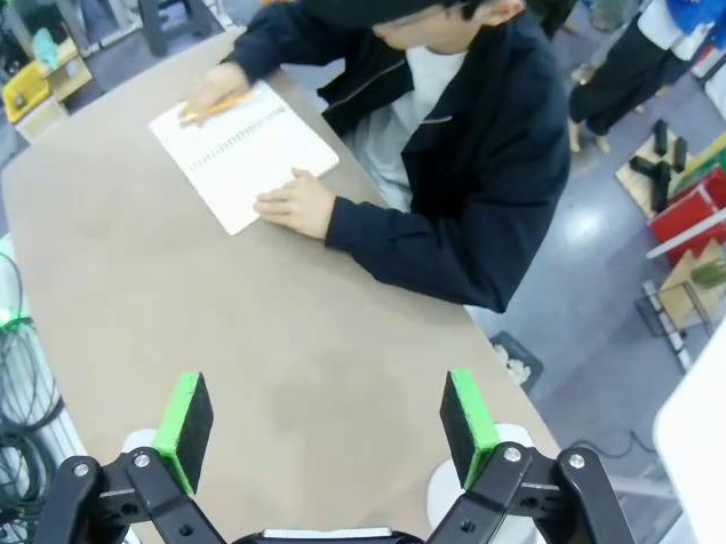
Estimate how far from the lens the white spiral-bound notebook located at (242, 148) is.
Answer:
Approx. 25.3 inches
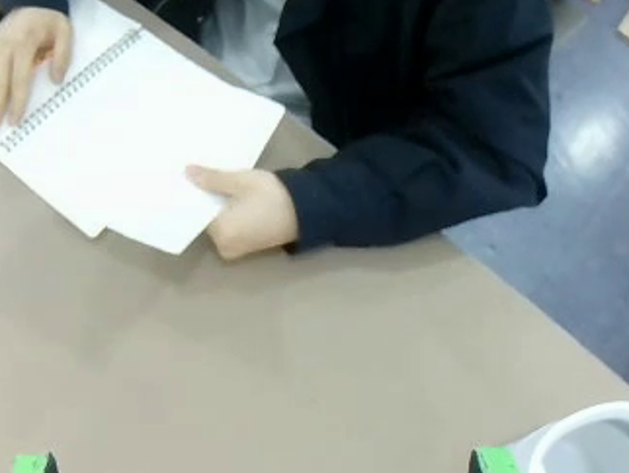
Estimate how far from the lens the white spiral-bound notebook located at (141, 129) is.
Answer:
Approx. 26.9 inches
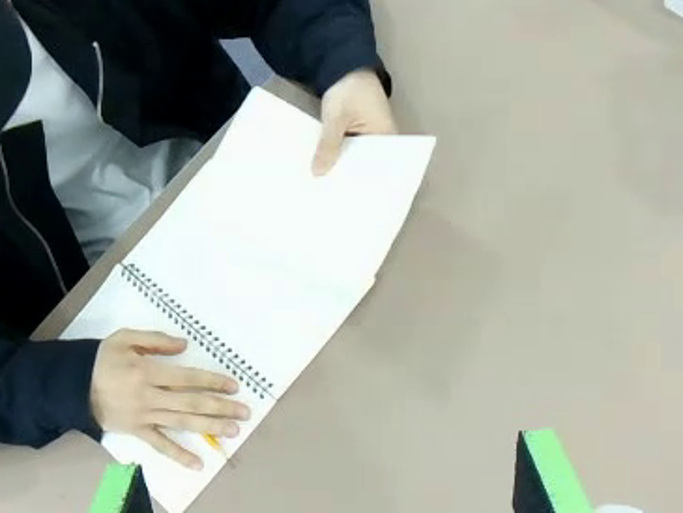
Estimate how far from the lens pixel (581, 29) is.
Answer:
Approx. 26.3 inches
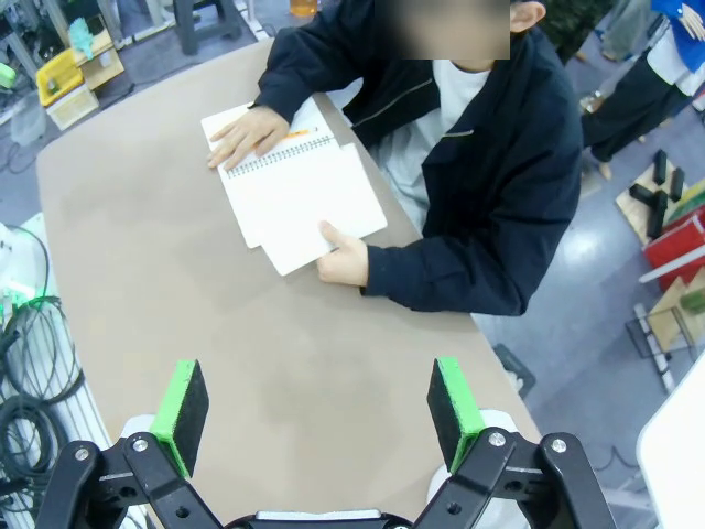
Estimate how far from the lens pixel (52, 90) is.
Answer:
Approx. 56.7 inches
